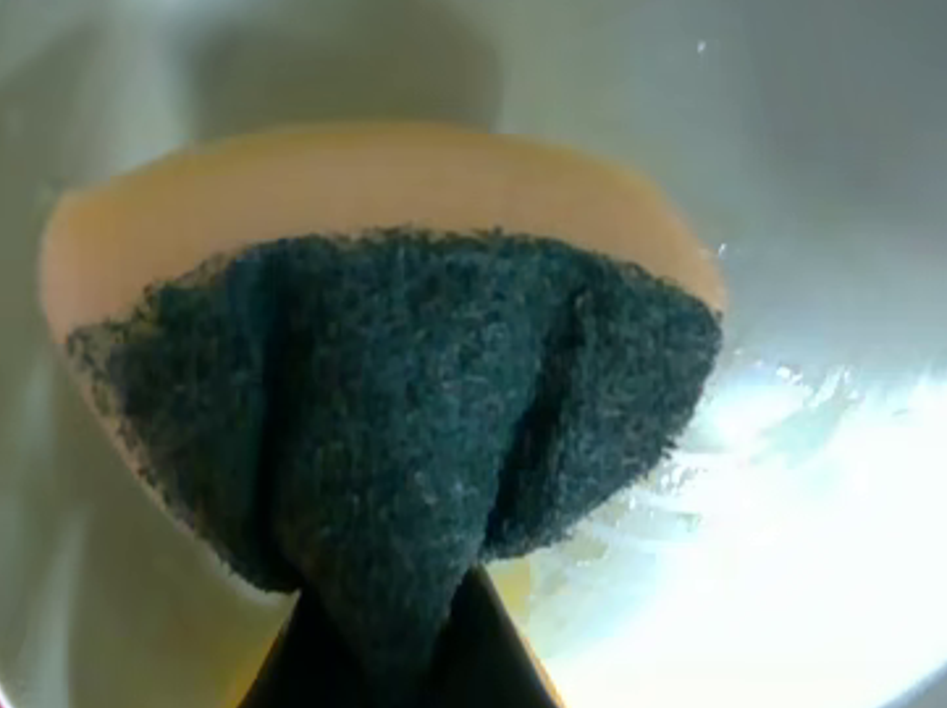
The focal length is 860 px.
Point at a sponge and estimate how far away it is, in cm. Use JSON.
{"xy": [384, 313], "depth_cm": 6.9}
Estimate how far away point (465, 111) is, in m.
0.093
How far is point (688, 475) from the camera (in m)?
0.110
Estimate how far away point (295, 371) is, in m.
0.071
